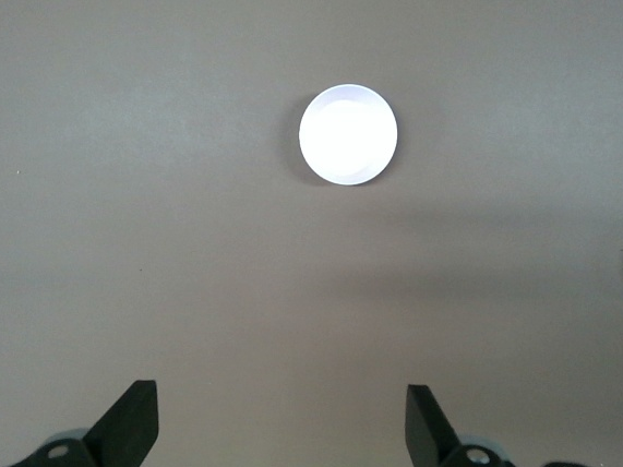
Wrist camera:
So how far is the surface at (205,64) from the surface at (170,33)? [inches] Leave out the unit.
2.3

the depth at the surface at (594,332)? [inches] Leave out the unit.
24.0

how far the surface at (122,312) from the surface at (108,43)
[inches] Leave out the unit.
14.3

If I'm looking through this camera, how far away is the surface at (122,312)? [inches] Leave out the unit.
23.7

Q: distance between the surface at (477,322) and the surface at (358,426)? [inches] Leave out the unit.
9.3

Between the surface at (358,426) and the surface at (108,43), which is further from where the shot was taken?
surface at (358,426)

